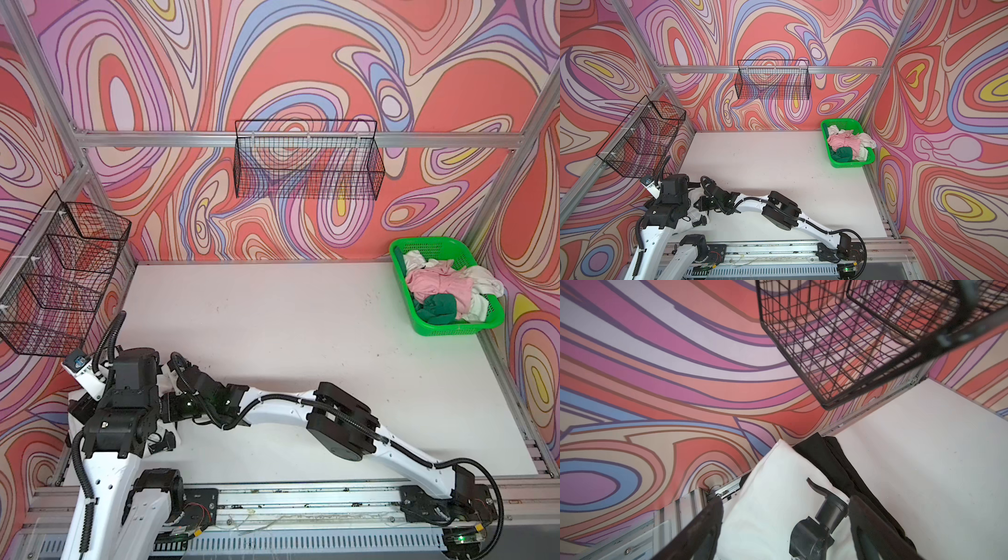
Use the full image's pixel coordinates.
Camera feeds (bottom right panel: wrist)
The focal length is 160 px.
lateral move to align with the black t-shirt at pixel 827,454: 9 cm right.
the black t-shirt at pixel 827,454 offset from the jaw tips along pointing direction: 19 cm.
